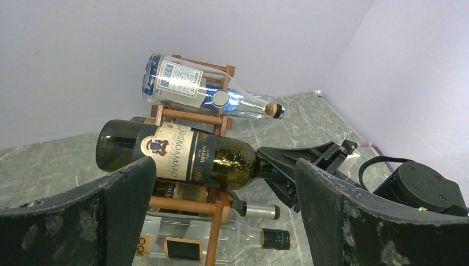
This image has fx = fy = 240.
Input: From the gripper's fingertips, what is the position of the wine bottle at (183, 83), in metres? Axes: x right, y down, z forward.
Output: (-0.077, -0.101, 0.243)
